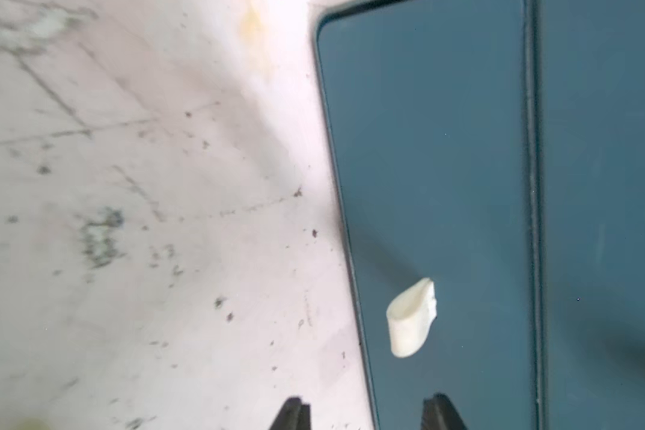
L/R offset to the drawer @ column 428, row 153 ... right 0.018 meters
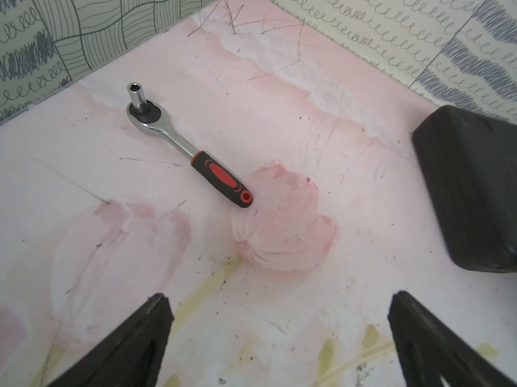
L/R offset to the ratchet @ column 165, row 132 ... left 0.115 meters
